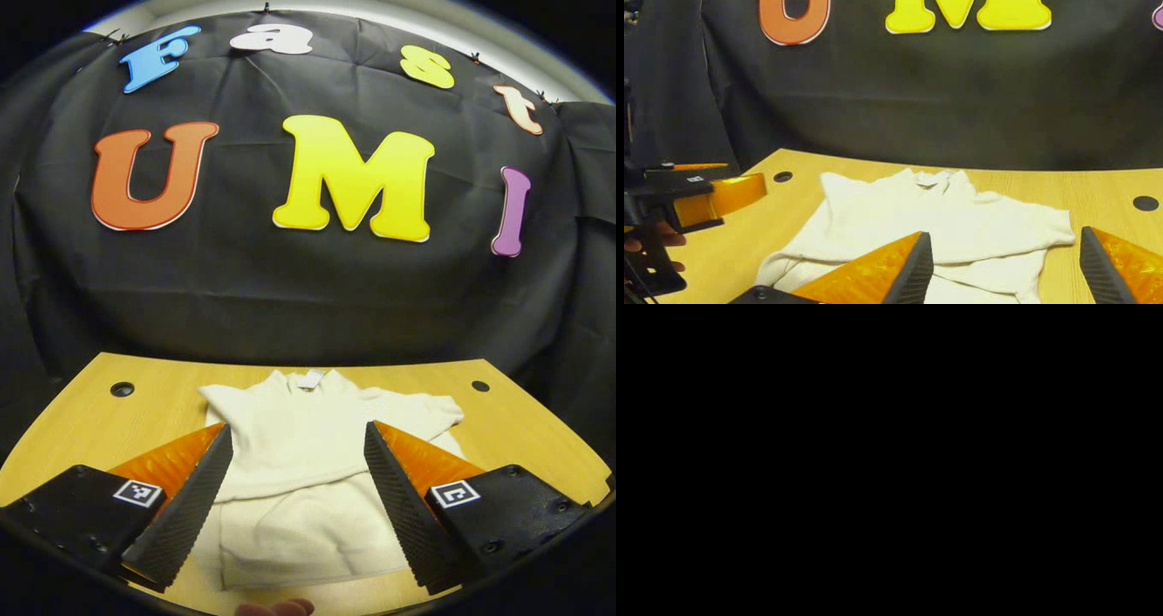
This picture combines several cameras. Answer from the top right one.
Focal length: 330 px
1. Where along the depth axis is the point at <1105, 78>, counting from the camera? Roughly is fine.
52 cm
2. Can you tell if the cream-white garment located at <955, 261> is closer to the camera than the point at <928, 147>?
yes
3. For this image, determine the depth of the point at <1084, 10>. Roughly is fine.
47 cm
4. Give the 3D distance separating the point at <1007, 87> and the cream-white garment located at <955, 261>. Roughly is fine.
41 cm
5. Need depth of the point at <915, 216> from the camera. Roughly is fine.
60 cm
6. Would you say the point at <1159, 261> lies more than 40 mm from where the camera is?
yes
